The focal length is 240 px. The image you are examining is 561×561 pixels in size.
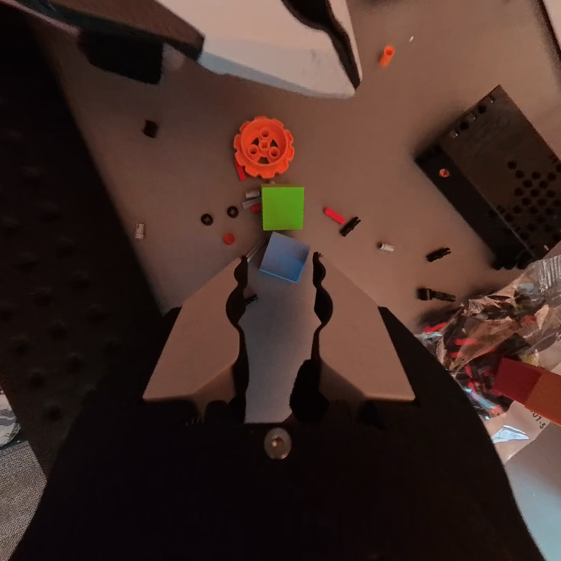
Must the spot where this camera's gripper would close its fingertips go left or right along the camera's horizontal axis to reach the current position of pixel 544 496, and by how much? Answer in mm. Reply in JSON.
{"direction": "right", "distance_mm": 206}

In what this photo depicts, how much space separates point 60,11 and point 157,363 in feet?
0.313

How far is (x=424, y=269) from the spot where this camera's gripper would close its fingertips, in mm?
110

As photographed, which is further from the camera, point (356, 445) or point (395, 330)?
point (395, 330)

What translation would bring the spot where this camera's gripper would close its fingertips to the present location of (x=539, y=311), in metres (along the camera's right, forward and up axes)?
(0.183, 0.014, -0.037)

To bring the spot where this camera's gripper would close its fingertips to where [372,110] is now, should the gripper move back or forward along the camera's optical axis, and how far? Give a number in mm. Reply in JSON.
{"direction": "forward", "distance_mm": 19}

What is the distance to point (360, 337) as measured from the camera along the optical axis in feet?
0.262

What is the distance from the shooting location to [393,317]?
0.088 m

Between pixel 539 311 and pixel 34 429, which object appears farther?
pixel 539 311

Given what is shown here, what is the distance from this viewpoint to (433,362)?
0.235ft

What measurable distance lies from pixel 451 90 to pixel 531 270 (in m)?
0.142

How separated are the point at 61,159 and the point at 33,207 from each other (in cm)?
3.3

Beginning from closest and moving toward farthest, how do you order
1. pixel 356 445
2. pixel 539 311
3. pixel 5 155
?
pixel 356 445 → pixel 5 155 → pixel 539 311

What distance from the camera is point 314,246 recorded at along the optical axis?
0.170 metres

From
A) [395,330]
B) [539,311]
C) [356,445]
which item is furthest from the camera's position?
[539,311]

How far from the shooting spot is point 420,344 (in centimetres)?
7.7

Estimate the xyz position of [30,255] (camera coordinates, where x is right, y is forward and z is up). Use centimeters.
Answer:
(-14.6, 13.7, 1.4)

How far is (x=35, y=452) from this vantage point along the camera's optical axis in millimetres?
140

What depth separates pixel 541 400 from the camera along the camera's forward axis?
0.452 feet

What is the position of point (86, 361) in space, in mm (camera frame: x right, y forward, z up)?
(-116, 140, -48)

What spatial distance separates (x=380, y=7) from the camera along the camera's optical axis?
0.557ft

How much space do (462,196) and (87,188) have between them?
0.815 feet

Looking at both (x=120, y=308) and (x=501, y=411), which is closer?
(x=120, y=308)

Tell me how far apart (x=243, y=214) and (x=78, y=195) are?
9.9 cm

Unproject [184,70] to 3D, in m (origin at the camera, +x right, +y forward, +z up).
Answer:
(-0.065, 0.161, 0.144)

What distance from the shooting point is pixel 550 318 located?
0.173 metres
